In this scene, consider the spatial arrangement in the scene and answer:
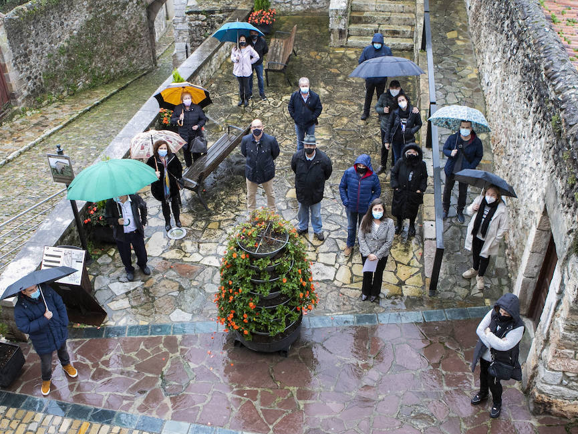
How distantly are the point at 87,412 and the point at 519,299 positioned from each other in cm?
482

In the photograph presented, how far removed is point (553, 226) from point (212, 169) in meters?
4.79

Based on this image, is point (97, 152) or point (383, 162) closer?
point (383, 162)

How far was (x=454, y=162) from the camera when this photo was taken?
785cm

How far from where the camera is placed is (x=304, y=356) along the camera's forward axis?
6.48m

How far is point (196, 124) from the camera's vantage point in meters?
8.84

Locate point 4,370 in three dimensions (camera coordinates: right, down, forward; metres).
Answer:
(-2.98, 1.60, 6.02)

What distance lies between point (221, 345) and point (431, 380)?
228cm

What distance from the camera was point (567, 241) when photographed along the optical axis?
5.38m

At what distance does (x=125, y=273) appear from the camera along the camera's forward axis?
756 cm

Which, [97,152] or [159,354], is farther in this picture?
[97,152]

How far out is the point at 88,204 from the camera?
308 inches

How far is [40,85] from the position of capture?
1817cm

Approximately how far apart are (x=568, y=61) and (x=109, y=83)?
723 inches

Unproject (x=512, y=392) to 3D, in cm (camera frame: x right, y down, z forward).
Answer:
(222, 175, 606)

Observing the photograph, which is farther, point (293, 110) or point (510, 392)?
point (293, 110)

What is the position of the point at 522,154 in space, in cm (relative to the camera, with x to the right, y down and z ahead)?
(292, -79, 751)

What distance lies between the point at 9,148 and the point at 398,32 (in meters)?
10.1

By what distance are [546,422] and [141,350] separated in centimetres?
418

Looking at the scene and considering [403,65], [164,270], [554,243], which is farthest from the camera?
[403,65]

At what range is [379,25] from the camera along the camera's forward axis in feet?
43.9

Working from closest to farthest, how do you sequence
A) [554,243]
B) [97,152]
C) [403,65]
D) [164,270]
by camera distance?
1. [554,243]
2. [164,270]
3. [403,65]
4. [97,152]

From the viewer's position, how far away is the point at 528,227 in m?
6.85
